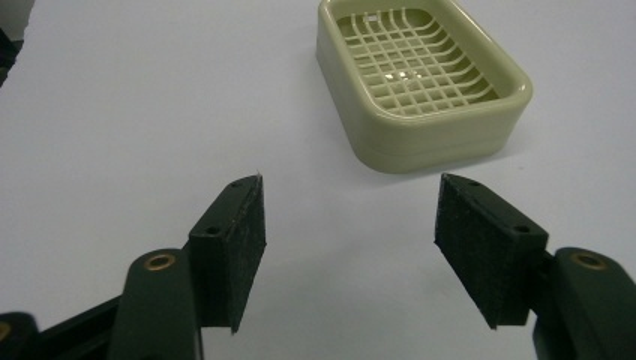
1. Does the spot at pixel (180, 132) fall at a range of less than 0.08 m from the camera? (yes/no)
No
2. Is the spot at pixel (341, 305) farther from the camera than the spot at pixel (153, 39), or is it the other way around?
Checking the spot at pixel (341, 305) against the spot at pixel (153, 39), the farther from the camera turns out to be the spot at pixel (153, 39).
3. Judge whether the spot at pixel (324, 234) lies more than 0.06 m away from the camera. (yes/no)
Yes
